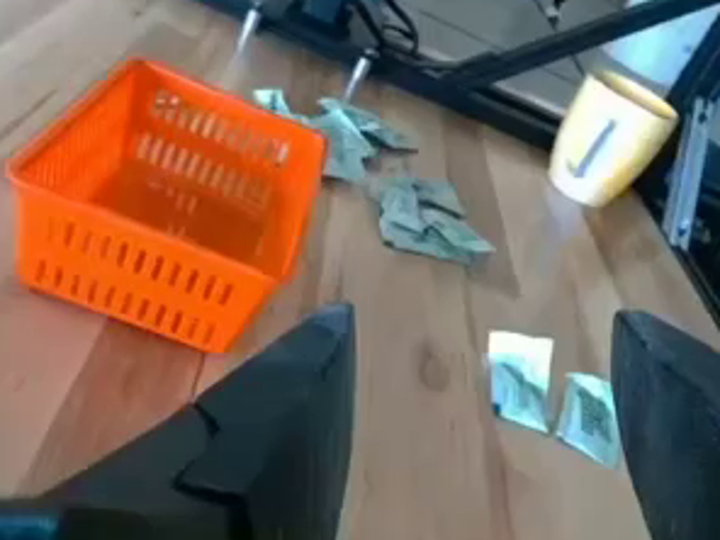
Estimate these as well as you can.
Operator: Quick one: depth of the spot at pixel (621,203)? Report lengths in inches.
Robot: 28.7 in, roughly.
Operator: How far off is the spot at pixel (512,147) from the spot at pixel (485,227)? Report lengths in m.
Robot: My estimate is 0.191 m.
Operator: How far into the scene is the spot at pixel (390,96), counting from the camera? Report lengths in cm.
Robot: Roughly 71.0 cm.
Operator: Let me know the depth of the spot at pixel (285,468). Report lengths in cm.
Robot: Somewhere near 7.2 cm.
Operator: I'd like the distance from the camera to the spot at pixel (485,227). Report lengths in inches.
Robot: I'd estimate 22.2 in.
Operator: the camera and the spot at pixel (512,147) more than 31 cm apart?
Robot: Yes
